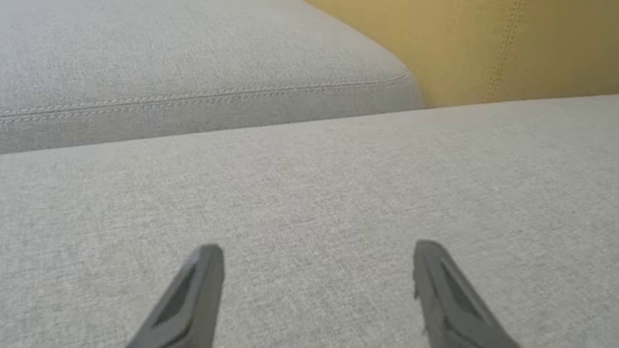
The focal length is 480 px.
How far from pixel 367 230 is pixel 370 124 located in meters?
0.14

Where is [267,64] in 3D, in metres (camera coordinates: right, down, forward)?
(-0.043, -0.114, 0.517)

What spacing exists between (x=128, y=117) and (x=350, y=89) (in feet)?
0.78

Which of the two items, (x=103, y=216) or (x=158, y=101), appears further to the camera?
(x=158, y=101)

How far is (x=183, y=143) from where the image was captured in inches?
11.40

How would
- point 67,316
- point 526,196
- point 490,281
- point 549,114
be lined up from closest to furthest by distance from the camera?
point 67,316 → point 490,281 → point 526,196 → point 549,114

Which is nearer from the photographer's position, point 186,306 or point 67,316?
point 186,306

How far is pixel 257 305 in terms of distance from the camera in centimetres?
16.6

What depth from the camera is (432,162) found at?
0.915 ft

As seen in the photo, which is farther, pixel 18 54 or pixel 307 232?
pixel 18 54

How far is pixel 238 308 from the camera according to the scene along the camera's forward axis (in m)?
0.17

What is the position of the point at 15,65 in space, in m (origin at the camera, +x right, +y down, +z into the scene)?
(-0.263, -0.097, 0.437)

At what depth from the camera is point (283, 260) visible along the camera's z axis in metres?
0.19

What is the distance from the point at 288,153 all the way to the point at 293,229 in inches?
3.18

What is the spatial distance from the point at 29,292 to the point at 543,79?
60.2cm

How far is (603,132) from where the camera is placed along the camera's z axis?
0.35 metres

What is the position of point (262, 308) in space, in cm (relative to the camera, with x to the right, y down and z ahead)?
(-1.6, 4.7, 16.6)

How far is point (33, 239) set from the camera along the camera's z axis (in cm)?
19.2

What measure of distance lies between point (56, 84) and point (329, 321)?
376mm

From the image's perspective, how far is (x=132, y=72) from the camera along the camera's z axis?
1.512 ft

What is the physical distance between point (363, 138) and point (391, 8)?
45.2 centimetres

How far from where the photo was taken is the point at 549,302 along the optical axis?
0.583 feet

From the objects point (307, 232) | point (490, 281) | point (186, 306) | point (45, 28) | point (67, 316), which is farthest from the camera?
point (45, 28)
